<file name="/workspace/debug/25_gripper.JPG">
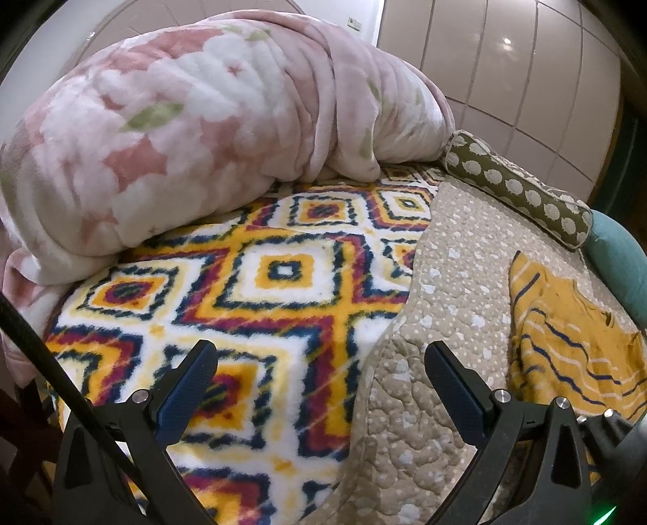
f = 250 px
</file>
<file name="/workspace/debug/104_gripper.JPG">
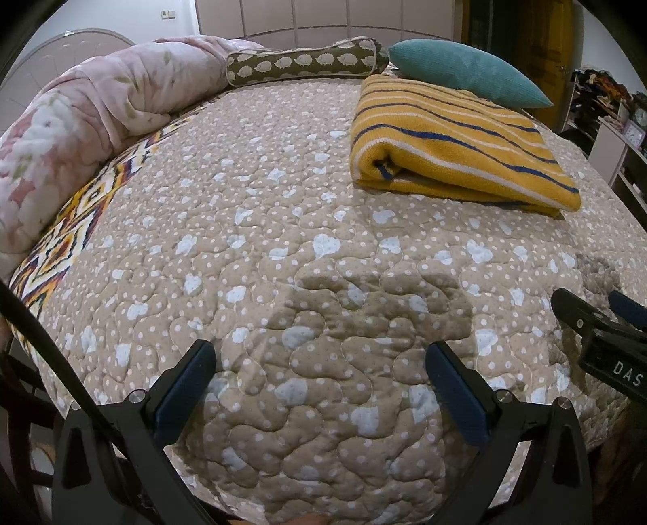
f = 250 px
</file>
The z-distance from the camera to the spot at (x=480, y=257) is 13.1 cm.
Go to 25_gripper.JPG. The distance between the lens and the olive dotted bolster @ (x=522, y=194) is 38.5 cm.
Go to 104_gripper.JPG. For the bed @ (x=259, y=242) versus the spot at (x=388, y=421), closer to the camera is the spot at (x=388, y=421).
